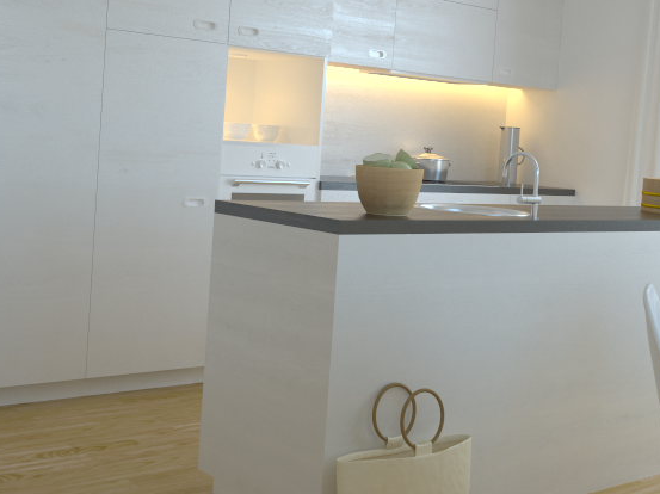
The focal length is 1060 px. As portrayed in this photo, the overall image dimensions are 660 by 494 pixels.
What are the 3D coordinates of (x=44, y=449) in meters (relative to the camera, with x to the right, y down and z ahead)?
(-1.01, 0.71, 3.79)

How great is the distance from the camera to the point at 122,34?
4324 millimetres

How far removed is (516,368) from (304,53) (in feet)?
7.07

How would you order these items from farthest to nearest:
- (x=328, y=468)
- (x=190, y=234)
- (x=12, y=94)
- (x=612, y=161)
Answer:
(x=612, y=161), (x=190, y=234), (x=12, y=94), (x=328, y=468)

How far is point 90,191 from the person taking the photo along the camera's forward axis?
14.2ft

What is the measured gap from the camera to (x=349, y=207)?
3378mm

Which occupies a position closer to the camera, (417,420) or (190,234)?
(417,420)

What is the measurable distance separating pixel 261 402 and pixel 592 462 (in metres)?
1.29

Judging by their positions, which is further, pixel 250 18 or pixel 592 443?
pixel 250 18

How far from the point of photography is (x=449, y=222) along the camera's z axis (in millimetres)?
3104

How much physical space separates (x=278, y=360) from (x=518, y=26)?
12.4 ft

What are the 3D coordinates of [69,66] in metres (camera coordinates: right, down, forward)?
(-1.04, -0.72, 4.20)

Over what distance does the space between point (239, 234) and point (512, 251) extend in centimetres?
85

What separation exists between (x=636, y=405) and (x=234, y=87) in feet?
8.63

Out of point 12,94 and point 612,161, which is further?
point 612,161

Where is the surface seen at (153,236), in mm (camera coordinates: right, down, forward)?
(-759, -45, 4546)

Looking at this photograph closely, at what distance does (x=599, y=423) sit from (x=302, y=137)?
2158 mm

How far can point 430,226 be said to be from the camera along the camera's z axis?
10.0ft

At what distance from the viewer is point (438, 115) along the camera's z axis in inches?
252

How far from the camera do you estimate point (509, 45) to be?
243 inches

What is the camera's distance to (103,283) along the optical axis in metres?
4.42

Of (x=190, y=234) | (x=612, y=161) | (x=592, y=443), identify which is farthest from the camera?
(x=612, y=161)

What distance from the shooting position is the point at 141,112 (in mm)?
4429
